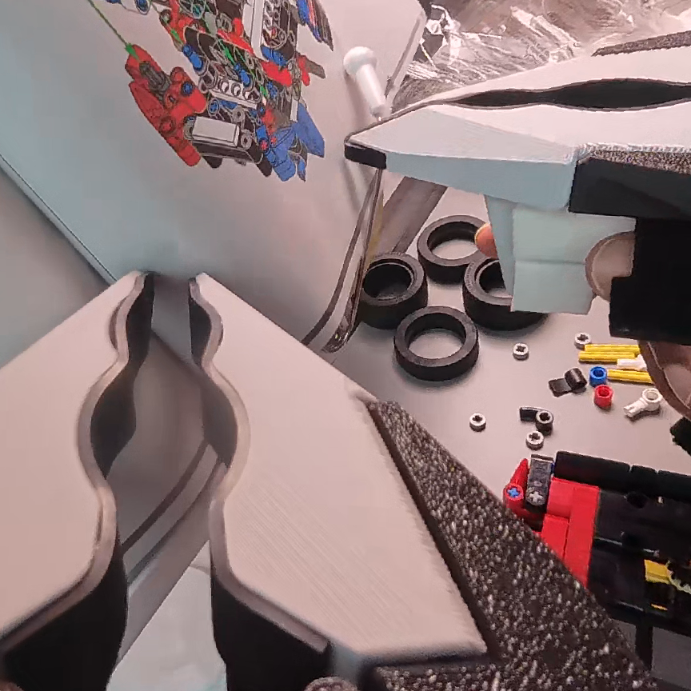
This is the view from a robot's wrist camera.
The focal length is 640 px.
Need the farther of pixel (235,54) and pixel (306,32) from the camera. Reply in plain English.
Pixel (306,32) sits farther back.
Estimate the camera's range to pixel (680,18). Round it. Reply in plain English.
It's roughly 17in from the lens.
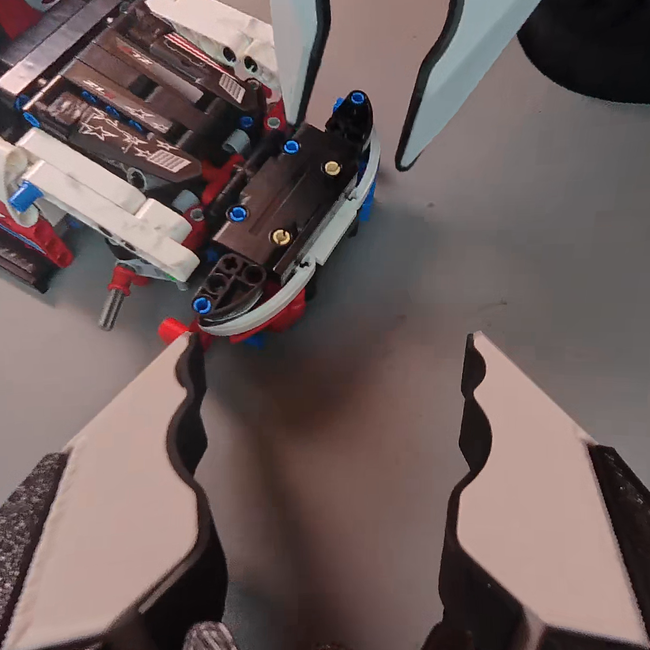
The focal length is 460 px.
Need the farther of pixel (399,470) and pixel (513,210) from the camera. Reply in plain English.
Pixel (513,210) sits farther back.
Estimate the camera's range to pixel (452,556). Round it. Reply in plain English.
It's roughly 3in from the lens.
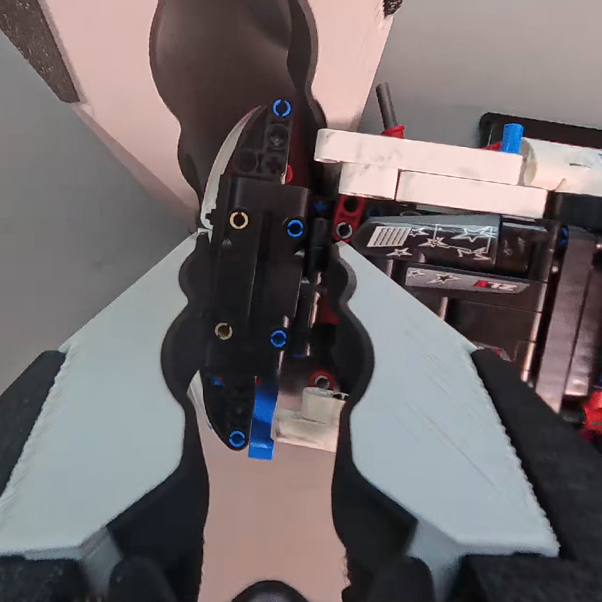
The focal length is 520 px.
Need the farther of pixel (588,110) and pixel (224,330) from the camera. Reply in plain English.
Pixel (588,110) sits farther back.
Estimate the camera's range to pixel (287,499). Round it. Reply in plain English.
It's roughly 8in from the lens.
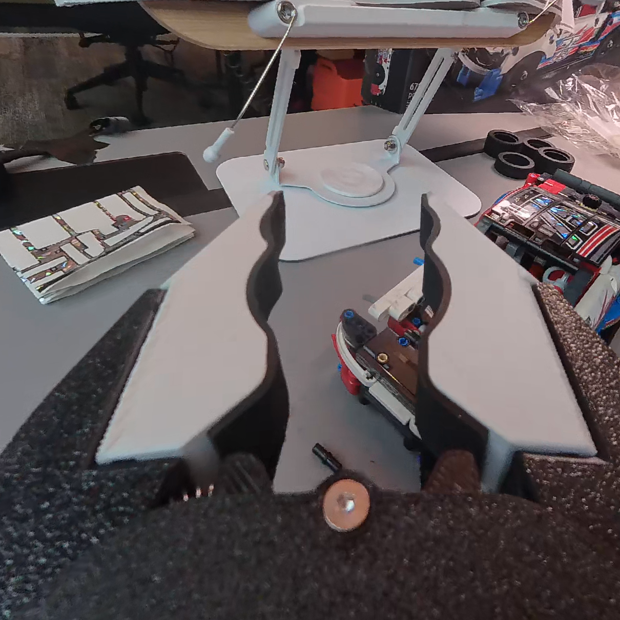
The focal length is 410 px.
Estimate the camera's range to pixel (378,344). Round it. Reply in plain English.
It's roughly 9in from the lens.
